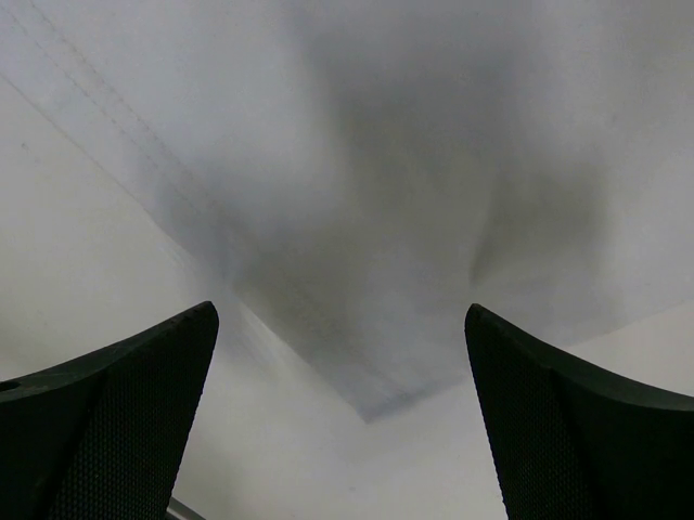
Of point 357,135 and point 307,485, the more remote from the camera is point 307,485.
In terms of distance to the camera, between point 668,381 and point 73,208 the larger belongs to point 668,381.
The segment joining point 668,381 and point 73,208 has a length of 10.0 inches.
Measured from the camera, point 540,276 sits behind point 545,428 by 2.9 inches.
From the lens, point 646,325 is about 6.6 inches away.
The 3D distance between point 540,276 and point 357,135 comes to 3.4 inches.
